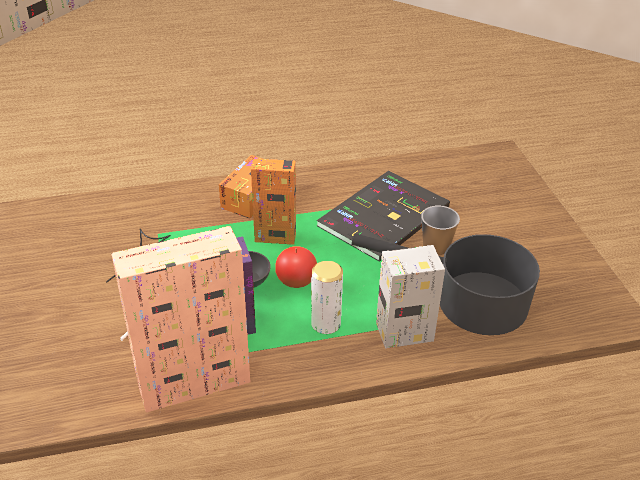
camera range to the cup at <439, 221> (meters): 1.6
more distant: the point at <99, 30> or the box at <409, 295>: point at <99, 30>
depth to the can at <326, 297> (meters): 1.3
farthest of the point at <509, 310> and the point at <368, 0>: point at <368, 0>
